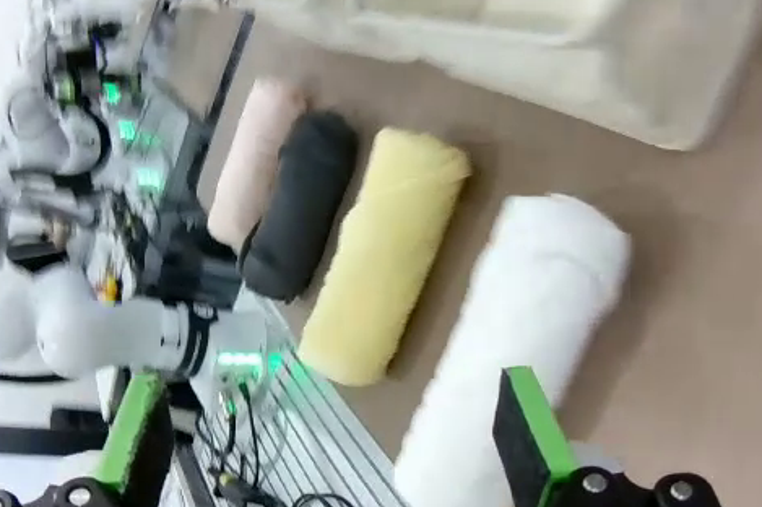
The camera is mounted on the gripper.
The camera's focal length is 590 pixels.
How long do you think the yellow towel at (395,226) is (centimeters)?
21.1
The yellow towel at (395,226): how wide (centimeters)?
7.4
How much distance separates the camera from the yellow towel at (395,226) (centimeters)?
44.5
